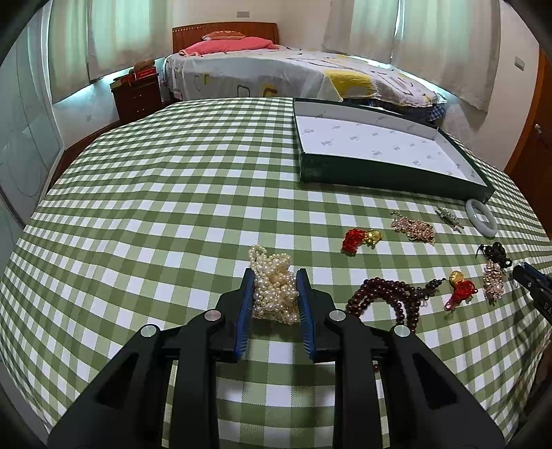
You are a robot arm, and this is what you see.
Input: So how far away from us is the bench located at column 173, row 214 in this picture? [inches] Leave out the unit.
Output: 7.2
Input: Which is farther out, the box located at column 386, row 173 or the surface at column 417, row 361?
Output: box located at column 386, row 173
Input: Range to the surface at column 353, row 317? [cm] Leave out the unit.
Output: 7.5
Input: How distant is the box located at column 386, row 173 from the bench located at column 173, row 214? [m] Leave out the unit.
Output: 0.221
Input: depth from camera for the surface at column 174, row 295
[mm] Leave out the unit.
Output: 132
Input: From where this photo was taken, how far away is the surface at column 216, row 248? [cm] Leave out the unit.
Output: 16.2
